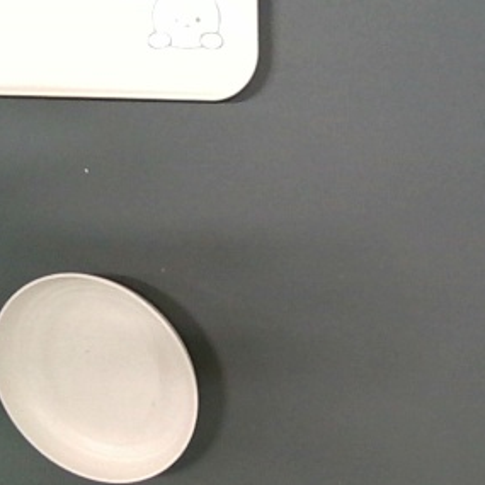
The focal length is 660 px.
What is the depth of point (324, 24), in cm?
45.6
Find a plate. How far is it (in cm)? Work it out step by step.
Position in the image: (92, 370)
Opposite edges: (13, 296), (176, 458)
Span in the image = √((176 − 13)² + (458 − 296)²) = 230 px
Physical span ≈ 19.6 cm
Distance from the camera = focal length × physical span / span in the image = 660 × 19.6 / 230 = 56.2 cm
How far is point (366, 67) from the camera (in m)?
0.458
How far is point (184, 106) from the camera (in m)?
0.497
